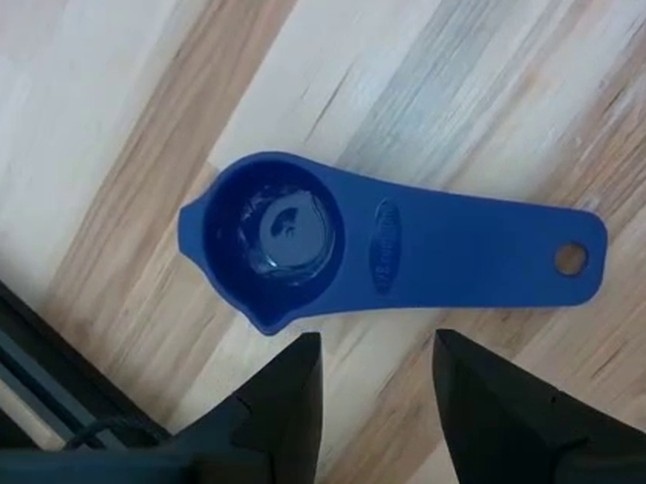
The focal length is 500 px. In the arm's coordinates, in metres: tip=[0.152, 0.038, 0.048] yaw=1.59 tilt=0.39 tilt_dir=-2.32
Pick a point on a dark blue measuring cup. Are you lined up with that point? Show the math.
Dark blue measuring cup: at (314, 239)
Spot straight below the gripper: (404, 318)
Offset right in the picture: about -0.034 m
Offset up in the picture: about 0.024 m
Picture right, in the arm's axes = (cos(yaw), sin(yaw)) = (cos(1.59), sin(1.59)) = (-0.019, 1.000)
Picture up, in the arm's axes = (-sin(yaw), cos(yaw)) = (-1.000, -0.019)
Move = offset right * picture right + offset up * picture up = -0.034 * (-0.019, 1.000) + 0.024 * (-1.000, -0.019) = (-0.023, -0.034) m
Target = tip + move = (0.152, 0.038) + (-0.023, -0.034) = (0.129, 0.004) m
Distance to move = sqrt((-0.023)^2 + (-0.034)^2) = 0.041 m
Lined up (within 0.02 m)? 0.041 >= 0.02, so no
